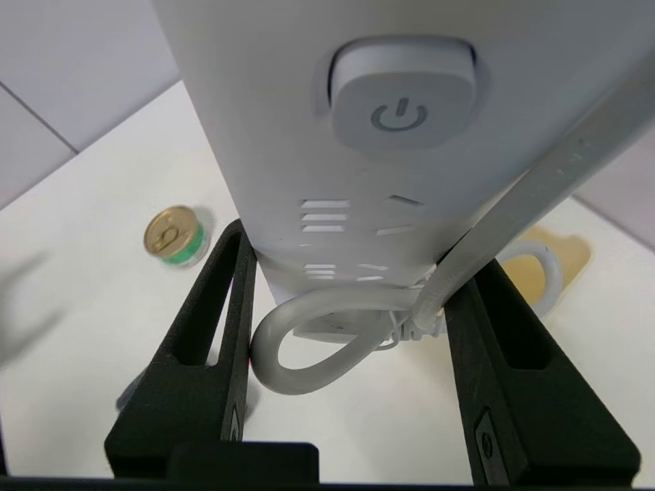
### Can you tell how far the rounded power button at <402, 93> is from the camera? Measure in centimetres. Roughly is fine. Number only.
6

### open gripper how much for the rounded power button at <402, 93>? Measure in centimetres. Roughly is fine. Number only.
2

